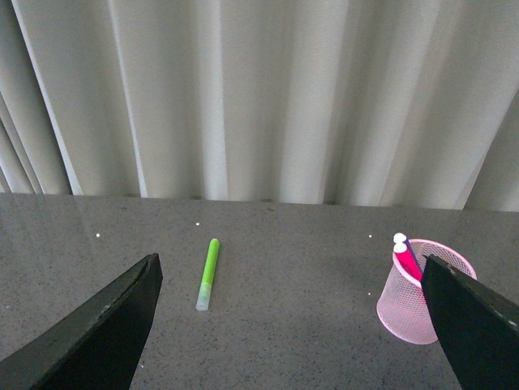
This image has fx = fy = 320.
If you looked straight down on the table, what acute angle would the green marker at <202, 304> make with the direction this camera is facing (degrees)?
0
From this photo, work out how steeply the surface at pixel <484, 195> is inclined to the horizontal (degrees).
89
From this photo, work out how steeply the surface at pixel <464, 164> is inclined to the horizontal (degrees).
86
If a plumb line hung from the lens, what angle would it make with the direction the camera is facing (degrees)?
59
